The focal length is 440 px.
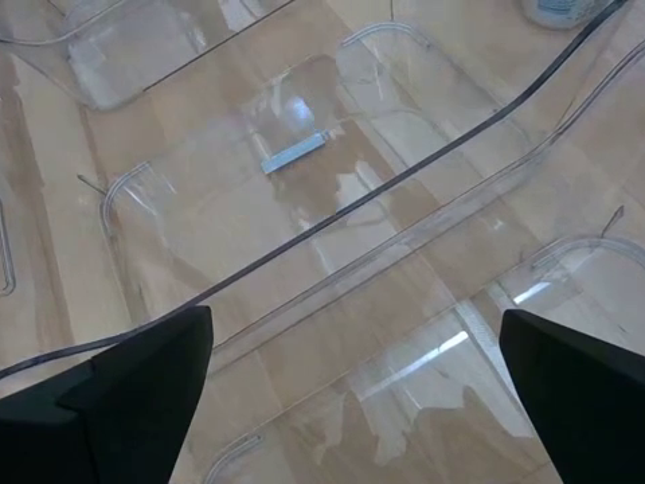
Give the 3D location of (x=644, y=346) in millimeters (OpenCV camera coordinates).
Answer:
(130, 42, 176)

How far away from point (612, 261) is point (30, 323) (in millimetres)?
307

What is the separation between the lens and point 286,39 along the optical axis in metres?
0.29

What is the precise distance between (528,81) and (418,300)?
0.14m

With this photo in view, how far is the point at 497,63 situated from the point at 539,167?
71mm

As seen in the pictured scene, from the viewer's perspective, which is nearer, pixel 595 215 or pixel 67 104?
pixel 595 215

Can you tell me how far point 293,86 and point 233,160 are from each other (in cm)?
6.2

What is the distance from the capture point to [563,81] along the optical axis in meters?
0.23

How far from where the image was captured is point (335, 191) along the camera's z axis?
0.780 ft

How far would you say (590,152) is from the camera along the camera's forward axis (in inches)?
8.41

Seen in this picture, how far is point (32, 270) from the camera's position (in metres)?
0.27

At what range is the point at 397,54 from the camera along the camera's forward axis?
0.27 meters

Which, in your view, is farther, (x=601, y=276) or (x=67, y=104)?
(x=67, y=104)

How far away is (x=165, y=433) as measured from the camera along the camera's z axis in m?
0.08

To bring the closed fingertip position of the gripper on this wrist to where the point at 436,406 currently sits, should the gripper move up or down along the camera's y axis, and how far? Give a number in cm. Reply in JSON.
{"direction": "down", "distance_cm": 5.1}

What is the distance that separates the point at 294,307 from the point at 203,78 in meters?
0.18

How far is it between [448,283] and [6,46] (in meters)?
0.42

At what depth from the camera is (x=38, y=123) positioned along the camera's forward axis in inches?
12.66

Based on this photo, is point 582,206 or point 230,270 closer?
point 582,206

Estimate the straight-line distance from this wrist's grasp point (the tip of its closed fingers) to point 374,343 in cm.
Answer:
9.6

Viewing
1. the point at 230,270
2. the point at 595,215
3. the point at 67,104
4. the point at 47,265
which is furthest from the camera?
the point at 67,104

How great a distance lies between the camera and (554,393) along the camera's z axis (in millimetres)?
86

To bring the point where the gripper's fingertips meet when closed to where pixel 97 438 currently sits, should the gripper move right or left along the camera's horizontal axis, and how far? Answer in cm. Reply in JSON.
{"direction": "left", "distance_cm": 4.1}

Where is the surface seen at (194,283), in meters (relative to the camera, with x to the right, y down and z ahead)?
(-0.070, 0.022, 0.235)

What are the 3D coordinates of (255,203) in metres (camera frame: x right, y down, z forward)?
(-0.038, -0.022, 0.247)

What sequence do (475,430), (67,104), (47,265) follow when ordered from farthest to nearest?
(67,104), (47,265), (475,430)

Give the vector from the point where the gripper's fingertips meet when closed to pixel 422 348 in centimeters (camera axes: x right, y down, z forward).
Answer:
(3.6, 2.9, 8.6)
